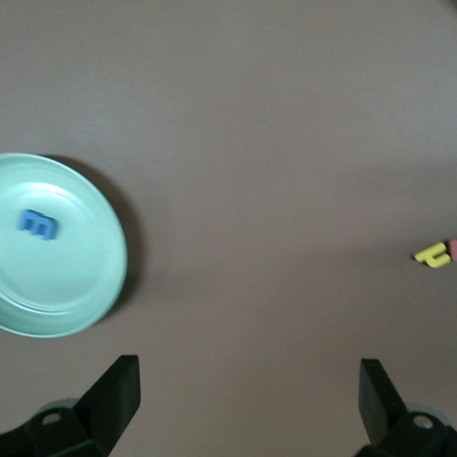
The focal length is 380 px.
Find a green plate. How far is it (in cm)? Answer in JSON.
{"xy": [44, 251], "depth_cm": 41.1}
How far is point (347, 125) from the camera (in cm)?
38.9
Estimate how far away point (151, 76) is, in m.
0.378
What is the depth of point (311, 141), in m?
0.392
